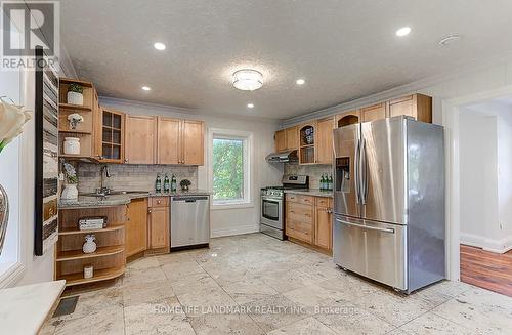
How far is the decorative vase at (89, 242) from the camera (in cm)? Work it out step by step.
Edge pixels: (89, 233), (89, 253)
Actual span ~ 21.6 cm
Span in the image = 253 - 233 = 20 px
Focal length ~ 260 px
Distance from the camera = focal length * actual span / span in the image = 260 * 21.6 / 20 = 280.8 cm
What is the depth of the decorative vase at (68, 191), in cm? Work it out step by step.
Edge pixels: (61, 192), (78, 192)
Actual span ~ 18.3 cm
Span in the image = 78 - 61 = 17 px
Distance from the camera = focal length * actual span / span in the image = 260 * 18.3 / 17 = 279.9 cm
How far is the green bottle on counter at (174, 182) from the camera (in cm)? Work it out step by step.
Edge pixels: (174, 174), (173, 191)
Actual span ~ 31.9 cm
Span in the image = sqrt((174 - 173)**2 + (191 - 174)**2) = 17 px
Distance from the camera = focal length * actual span / span in the image = 260 * 31.9 / 17 = 487.9 cm
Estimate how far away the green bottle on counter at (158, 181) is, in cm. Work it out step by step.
Edge pixels: (158, 173), (158, 192)
Actual span ~ 34.3 cm
Span in the image = 192 - 173 = 19 px
Distance from the camera = focal length * actual span / span in the image = 260 * 34.3 / 19 = 469.4 cm
